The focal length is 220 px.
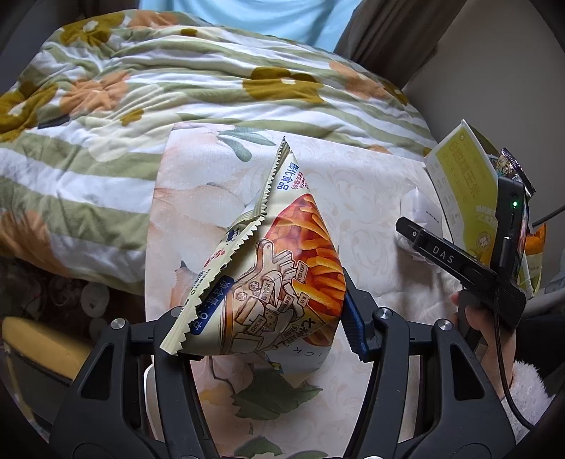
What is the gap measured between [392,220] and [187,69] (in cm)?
70.3

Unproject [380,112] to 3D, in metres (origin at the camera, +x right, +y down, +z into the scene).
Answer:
(0.410, -0.433, 0.771)

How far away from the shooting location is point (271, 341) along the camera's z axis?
74 mm

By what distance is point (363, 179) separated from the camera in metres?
0.255

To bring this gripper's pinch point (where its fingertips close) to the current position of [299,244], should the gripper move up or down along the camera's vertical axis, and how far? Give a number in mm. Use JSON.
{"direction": "up", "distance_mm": 23}

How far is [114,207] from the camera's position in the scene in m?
0.320

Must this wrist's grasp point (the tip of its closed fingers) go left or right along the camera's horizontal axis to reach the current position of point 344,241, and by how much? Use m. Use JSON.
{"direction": "right", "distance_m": 0.060}

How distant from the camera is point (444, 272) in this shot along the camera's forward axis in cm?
24.0

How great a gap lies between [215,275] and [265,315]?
2.2cm

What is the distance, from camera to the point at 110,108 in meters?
0.392

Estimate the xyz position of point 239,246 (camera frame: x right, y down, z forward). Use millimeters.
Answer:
(-15, 11, 73)

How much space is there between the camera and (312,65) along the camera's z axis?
69.8cm

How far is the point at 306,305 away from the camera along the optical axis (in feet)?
0.251

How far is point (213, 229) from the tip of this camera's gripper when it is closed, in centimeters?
7.1

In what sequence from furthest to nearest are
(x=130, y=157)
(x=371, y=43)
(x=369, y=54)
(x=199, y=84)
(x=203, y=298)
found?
(x=369, y=54) > (x=371, y=43) > (x=199, y=84) > (x=130, y=157) > (x=203, y=298)

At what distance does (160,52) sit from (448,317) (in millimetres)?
985

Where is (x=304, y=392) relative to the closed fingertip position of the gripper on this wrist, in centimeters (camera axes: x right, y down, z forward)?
(1.7, 10.7, 0.0)

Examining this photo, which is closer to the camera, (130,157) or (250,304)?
(250,304)

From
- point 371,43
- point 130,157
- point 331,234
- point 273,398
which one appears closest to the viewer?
point 273,398

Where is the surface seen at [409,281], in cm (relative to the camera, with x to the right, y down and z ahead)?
(14.5, 7.5, 21.1)

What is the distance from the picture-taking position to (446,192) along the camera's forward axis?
29.5 cm

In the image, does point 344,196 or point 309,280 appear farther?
point 344,196

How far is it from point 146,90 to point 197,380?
0.643 meters

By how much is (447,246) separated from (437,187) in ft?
0.774

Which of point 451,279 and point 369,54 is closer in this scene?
point 451,279

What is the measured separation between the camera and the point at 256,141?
0.228 m

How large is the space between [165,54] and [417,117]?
1149 millimetres
